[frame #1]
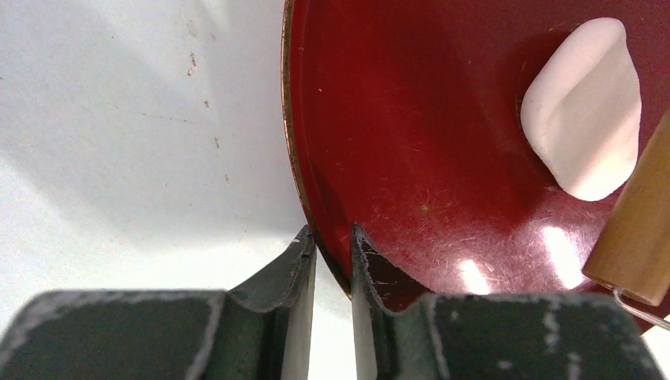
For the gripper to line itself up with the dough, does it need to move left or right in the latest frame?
right
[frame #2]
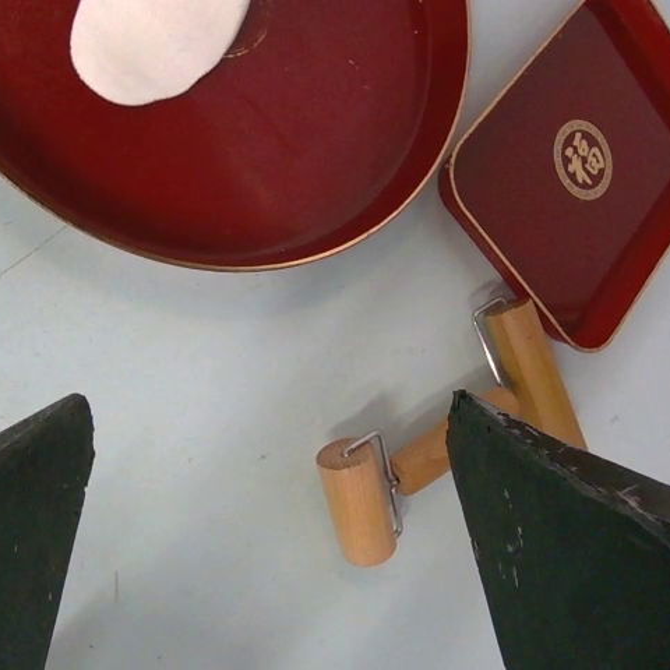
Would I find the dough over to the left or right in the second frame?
left
